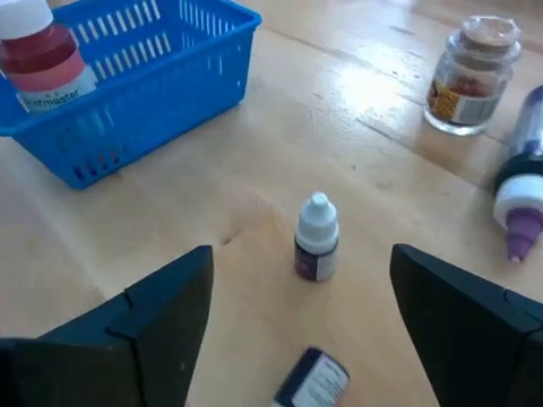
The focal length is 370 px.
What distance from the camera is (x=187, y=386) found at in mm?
85

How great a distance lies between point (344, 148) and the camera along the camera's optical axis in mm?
225

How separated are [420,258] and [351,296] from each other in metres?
0.075

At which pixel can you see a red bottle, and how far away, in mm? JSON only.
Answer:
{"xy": [29, 51], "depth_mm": 159}

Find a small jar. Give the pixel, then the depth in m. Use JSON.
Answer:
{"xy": [471, 75], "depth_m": 0.198}

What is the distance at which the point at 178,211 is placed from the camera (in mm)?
200

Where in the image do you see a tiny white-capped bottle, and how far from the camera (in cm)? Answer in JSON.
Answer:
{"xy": [315, 236], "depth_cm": 14.6}

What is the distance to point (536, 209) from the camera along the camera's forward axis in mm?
158

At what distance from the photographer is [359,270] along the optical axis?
0.563ft

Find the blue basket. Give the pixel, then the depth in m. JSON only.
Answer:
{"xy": [158, 84], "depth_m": 0.197}

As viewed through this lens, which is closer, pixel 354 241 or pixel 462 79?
pixel 354 241

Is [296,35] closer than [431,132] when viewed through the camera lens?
No

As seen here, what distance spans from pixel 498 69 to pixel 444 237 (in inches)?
3.82

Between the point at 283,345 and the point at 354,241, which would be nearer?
the point at 283,345

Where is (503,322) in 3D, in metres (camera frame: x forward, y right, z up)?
(0.062, 0.040, -0.021)

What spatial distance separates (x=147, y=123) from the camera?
0.211 metres

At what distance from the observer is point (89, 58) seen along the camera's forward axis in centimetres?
26.1

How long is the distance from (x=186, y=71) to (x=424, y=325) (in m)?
0.176

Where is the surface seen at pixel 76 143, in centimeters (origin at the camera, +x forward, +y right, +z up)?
(18.5, -9.8, 3.1)

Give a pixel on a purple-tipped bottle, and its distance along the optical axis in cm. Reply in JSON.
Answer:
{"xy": [540, 158], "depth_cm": 16.7}

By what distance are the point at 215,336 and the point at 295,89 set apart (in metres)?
0.183

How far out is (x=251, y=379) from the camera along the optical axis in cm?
14.3
